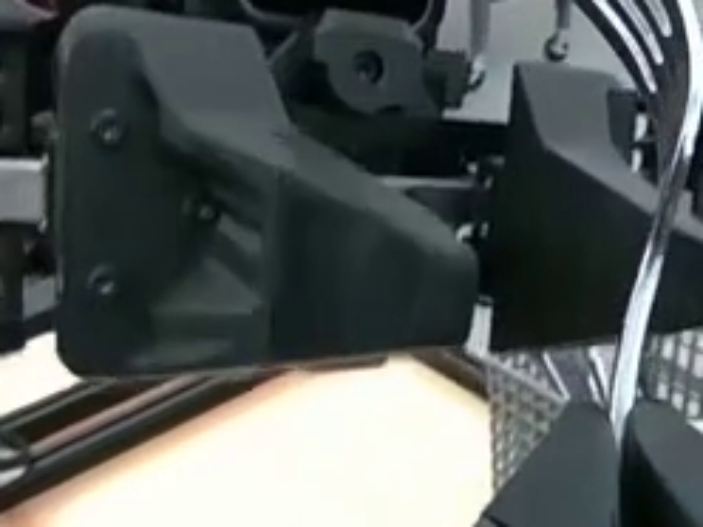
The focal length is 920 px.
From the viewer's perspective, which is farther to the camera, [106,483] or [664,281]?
[106,483]

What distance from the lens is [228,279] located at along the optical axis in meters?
0.145

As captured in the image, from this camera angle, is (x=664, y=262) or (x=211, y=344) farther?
(x=211, y=344)

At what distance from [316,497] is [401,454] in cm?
6.7

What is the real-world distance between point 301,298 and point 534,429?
396mm

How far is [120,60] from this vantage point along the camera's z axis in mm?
149

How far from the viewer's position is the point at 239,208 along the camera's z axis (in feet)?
0.459

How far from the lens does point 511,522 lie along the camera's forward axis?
70 millimetres

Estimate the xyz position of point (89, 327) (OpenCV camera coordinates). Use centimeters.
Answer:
(-4.0, 1.0, 15.4)

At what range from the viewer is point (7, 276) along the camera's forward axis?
173 millimetres

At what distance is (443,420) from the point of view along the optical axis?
0.670 meters

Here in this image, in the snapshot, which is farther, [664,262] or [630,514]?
[664,262]

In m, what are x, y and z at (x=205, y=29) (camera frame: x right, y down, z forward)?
(-0.022, -0.038, 0.154)

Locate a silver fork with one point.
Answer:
[676,117]

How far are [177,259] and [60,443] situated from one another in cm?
54.7

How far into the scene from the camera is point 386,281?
11.7cm

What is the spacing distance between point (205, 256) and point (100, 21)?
1.54 inches

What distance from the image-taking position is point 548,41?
406.5 cm
